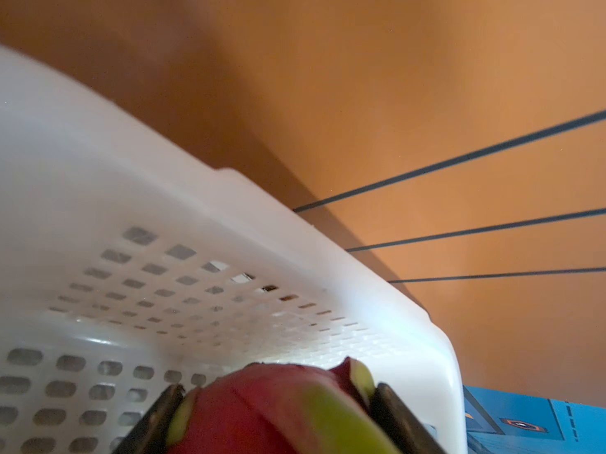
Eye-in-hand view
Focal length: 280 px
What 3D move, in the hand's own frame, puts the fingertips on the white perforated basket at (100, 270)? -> In the end effector's own frame, reaching the white perforated basket at (100, 270) takes a move of 52 millimeters to the left, 45 millimeters up and 5 millimeters forward.
